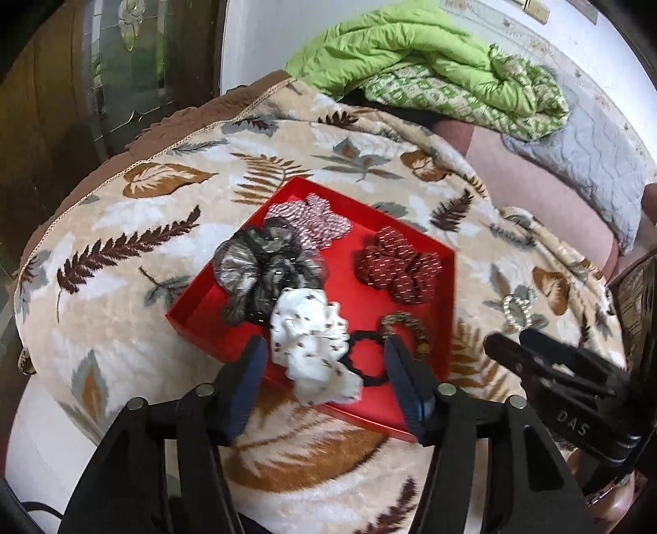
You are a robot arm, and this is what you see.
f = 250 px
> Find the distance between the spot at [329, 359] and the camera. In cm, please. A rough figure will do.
I'd say 16cm.
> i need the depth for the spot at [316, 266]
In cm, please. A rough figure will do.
Approximately 24cm.
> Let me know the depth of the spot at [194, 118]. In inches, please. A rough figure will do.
The camera is 17in from the spot at [194, 118].
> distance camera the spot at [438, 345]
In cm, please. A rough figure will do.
Somewhere near 23cm.
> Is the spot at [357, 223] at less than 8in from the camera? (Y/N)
N
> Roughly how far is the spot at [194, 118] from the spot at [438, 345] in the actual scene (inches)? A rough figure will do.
Around 24in.
